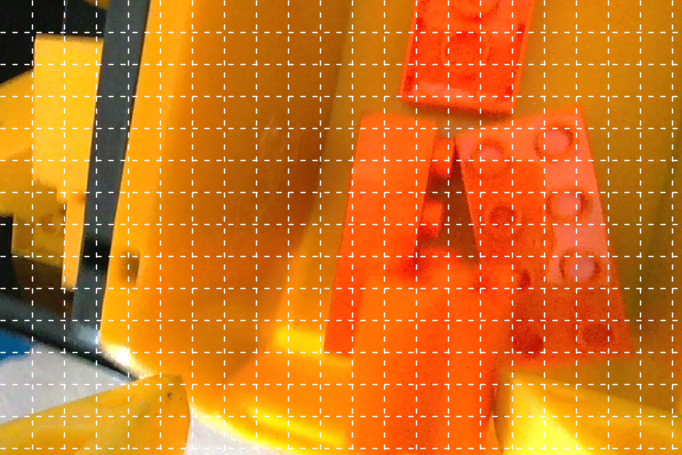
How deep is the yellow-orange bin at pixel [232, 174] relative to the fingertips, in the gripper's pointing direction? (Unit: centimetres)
Projected onto the approach axis, the distance from the fingertips to the yellow-orange bin at pixel [232, 174] comes to 3.2 centimeters.
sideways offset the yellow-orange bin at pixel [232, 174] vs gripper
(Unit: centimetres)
Lining my fingers up with the yellow-orange bin at pixel [232, 174] takes a sideways move of 2.5 centimeters to the left.
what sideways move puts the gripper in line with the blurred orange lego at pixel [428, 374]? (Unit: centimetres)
The left-right offset of the blurred orange lego at pixel [428, 374] with respect to the end effector is 1.6 centimeters to the right.
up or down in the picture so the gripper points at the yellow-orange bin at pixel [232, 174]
In the wrist camera frame, the gripper points at the yellow-orange bin at pixel [232, 174] by going up.
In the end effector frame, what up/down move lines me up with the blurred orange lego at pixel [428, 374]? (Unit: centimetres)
In the wrist view, the vertical jog that puts the tool tip in line with the blurred orange lego at pixel [428, 374] is 1.1 centimeters up.
